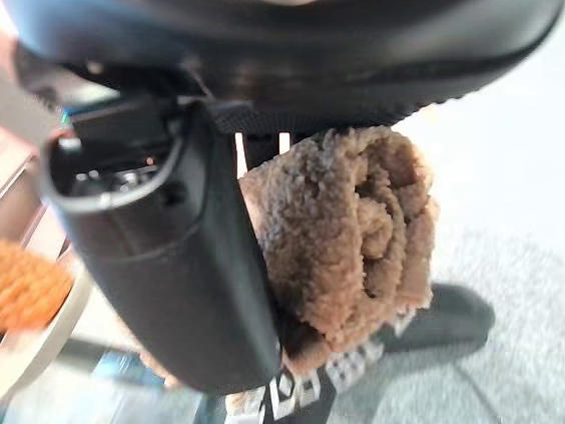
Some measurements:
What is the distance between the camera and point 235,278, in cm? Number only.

6.2

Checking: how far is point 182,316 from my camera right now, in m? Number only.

0.063

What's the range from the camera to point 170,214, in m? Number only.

0.049

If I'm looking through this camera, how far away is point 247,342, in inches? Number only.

2.7

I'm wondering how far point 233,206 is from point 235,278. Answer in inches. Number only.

0.6

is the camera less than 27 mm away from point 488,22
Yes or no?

no

